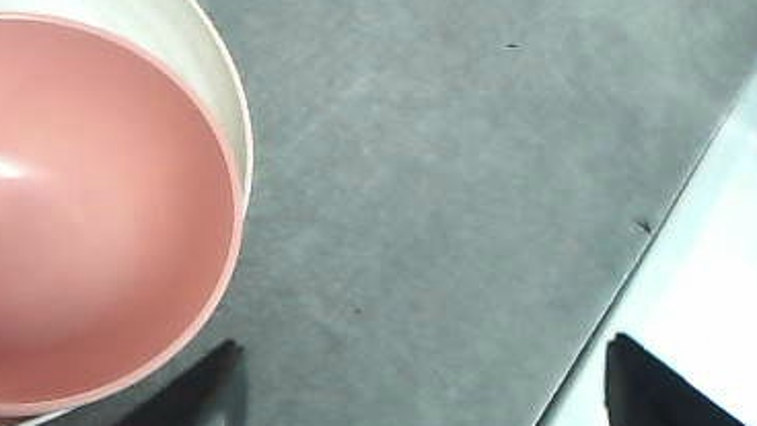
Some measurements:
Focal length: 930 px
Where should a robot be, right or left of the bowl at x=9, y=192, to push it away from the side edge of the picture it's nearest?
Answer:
left
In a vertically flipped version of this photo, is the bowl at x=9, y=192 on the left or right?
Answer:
left
